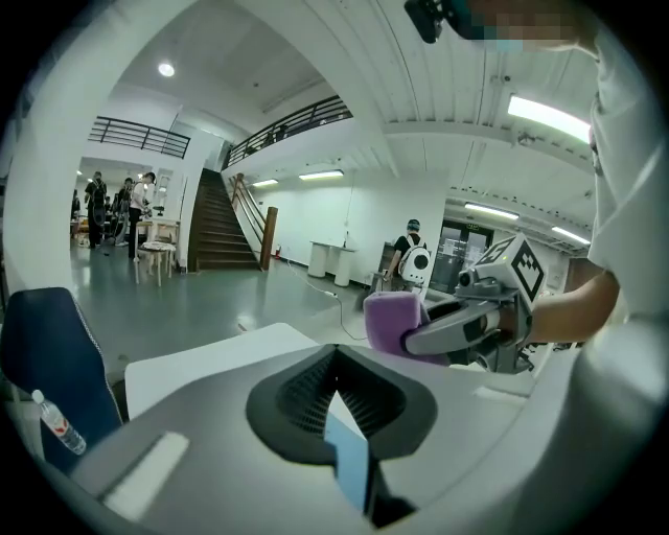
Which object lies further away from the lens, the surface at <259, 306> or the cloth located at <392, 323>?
The surface at <259, 306>

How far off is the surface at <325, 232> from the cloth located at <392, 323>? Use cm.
Around 373.1 centimetres

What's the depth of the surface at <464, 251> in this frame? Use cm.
Around 421.0 centimetres

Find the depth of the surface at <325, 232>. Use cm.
Around 376.3 centimetres

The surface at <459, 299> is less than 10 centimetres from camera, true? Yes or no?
No

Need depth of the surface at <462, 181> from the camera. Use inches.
Around 97.8 inches

